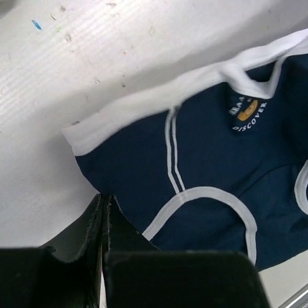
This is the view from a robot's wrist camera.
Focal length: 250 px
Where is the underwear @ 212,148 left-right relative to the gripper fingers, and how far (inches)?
To be in line with the underwear @ 212,148, the fingertips should slide 3 inches right.
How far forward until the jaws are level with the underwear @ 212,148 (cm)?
The forward distance from the fingertips along the gripper's axis to the underwear @ 212,148 is 5 centimeters.
